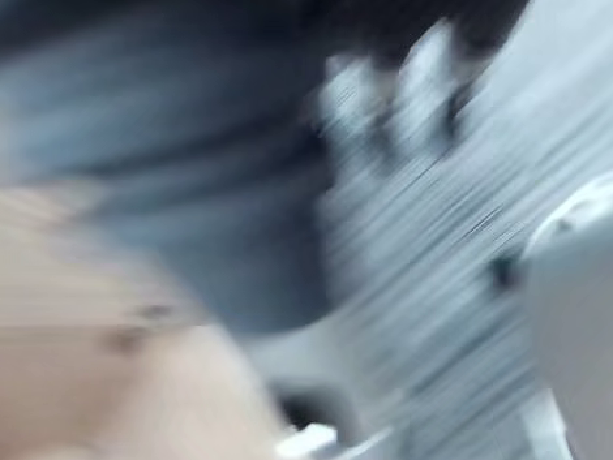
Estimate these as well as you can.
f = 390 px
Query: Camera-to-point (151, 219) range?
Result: The camera's distance to point (151, 219) comes out to 11.0 cm.
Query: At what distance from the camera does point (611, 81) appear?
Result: Point (611, 81) sits 54.9 cm from the camera.
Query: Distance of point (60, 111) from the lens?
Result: The range from the camera to point (60, 111) is 8.1 cm.
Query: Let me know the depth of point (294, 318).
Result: The estimated depth of point (294, 318) from the camera is 17.5 cm.
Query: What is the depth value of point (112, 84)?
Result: From the lens, point (112, 84) is about 7.0 cm away.
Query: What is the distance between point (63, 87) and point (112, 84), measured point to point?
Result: The estimated distance from point (112, 84) to point (63, 87) is 1.2 cm.
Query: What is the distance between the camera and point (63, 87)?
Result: Along the camera's viewing axis, point (63, 87) is 7.4 cm out.
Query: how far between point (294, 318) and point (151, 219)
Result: The real-world distance between point (294, 318) and point (151, 219) is approximately 8.6 cm.
